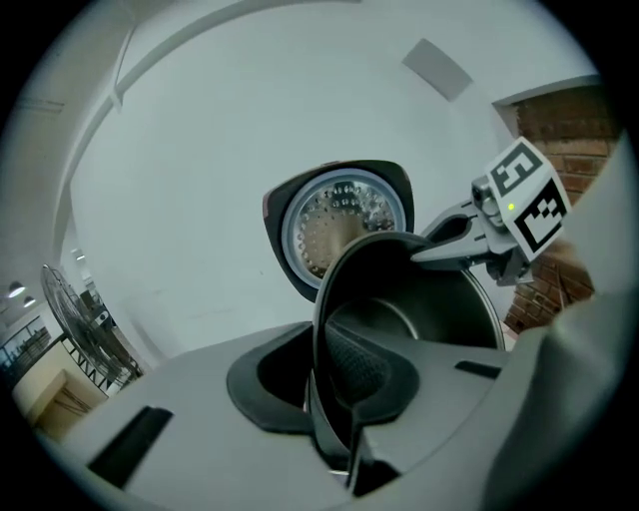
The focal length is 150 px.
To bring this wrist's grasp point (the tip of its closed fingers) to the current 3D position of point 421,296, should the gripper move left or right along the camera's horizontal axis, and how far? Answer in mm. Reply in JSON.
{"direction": "right", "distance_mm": 131}

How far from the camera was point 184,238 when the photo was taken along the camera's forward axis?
1.397ft

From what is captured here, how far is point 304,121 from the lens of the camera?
34.8 centimetres

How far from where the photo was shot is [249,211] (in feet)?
1.366

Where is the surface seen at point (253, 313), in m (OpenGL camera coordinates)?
(-0.242, -0.237, -0.519)

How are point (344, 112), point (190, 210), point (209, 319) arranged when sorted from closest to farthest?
1. point (344, 112)
2. point (190, 210)
3. point (209, 319)

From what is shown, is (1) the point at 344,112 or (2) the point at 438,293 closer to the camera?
(2) the point at 438,293

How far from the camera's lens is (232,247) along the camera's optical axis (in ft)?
1.460

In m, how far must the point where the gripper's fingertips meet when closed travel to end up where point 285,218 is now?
0.173

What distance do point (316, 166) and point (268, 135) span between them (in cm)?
16.8

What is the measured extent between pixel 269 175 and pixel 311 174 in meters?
0.242

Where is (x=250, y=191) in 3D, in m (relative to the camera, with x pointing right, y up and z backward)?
(-0.194, 0.175, -0.399)

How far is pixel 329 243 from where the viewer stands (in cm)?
26.9

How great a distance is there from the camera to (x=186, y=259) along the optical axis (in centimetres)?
44.9

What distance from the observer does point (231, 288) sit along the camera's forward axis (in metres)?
0.487

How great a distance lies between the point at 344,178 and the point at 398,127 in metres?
0.373

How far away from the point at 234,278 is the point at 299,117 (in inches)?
21.64

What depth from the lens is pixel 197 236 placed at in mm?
427

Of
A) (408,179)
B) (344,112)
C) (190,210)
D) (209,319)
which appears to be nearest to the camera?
(408,179)

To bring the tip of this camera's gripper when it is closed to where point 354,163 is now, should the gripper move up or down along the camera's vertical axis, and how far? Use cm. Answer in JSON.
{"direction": "up", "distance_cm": 18.9}

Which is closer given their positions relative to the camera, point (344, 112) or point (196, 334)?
point (344, 112)

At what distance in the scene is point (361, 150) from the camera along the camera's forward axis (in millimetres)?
381

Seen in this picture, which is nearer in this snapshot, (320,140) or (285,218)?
(285,218)

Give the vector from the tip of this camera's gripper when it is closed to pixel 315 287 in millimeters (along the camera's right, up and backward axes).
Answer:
(-12, -19, -181)

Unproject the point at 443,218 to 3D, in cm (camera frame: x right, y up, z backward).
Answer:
(17.9, 4.7, -17.3)

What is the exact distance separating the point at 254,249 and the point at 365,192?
364mm

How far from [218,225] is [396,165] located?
49.4cm
